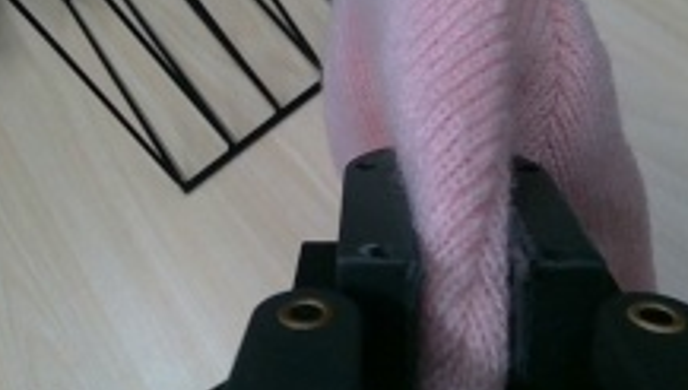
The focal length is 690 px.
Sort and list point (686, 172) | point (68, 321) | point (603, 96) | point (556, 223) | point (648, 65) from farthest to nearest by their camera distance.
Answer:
point (68, 321) > point (648, 65) > point (686, 172) > point (603, 96) > point (556, 223)

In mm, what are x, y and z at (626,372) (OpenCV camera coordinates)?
(26, 16, 62)

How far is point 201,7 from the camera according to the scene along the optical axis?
38.5 cm

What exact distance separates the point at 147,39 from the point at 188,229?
135 mm

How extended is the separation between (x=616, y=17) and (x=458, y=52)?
287 millimetres

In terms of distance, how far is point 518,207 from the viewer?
8.7 cm

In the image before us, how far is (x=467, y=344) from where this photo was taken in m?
0.080

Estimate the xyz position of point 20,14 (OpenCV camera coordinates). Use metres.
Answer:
(-0.215, -0.121, 0.459)

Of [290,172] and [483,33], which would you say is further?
[290,172]

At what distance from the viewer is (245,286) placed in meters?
0.330

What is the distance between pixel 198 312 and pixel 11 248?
123 mm

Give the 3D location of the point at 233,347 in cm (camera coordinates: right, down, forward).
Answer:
(-5.0, 6.9, 31.9)

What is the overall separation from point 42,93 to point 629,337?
0.421m

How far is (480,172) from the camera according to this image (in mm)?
81

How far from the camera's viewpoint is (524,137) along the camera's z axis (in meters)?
0.110

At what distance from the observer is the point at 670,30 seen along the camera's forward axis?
12.61 inches

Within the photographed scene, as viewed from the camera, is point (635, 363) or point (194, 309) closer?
point (635, 363)

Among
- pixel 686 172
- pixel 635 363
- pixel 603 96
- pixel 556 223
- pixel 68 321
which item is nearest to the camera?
pixel 635 363

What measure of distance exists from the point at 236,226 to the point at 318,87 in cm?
8.4

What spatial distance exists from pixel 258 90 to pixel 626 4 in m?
0.196

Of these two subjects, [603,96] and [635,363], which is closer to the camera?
[635,363]

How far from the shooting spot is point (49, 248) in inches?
14.67

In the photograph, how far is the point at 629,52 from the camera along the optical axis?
0.322 meters
